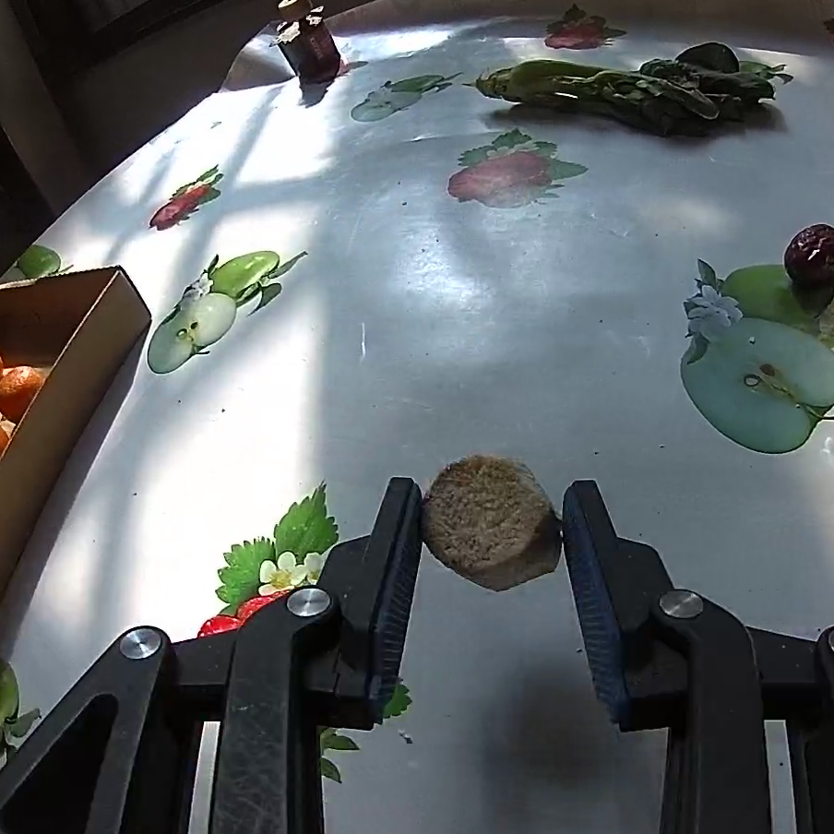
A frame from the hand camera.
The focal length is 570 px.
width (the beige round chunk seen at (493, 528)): 2.6 centimeters
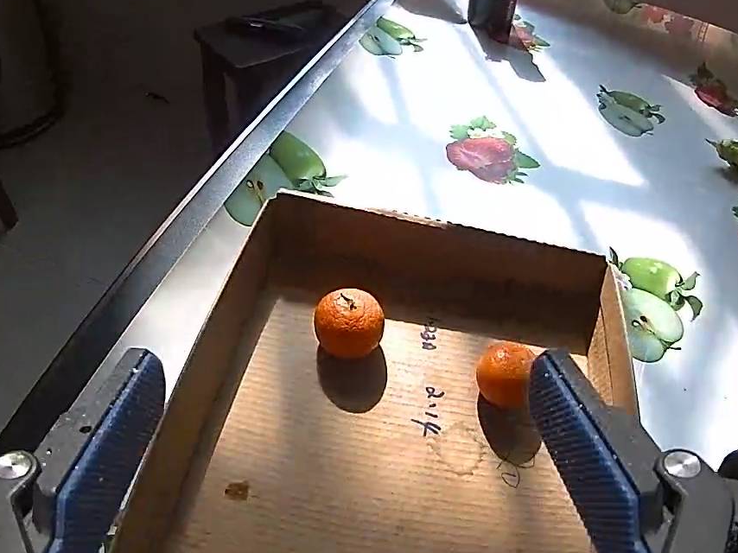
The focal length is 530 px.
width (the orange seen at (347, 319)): 3.4 centimeters
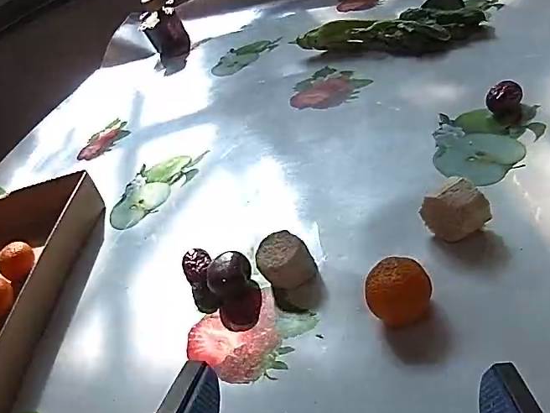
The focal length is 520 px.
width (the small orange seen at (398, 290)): 3.0 centimeters
